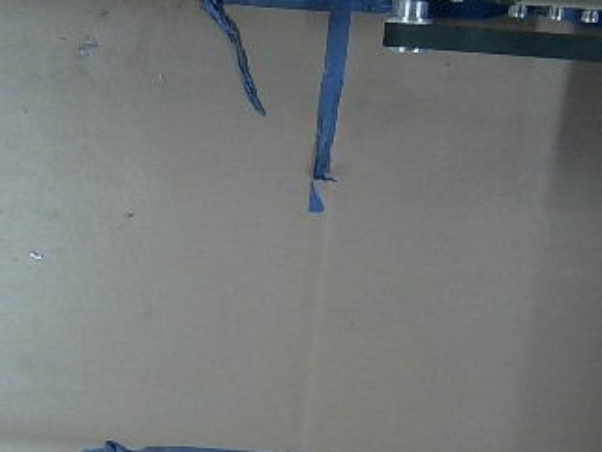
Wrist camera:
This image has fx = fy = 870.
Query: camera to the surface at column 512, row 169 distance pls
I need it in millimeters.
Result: roughly 439 millimetres
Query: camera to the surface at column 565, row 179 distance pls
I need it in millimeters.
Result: roughly 442 millimetres
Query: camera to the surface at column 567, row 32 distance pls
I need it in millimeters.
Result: roughly 370 millimetres
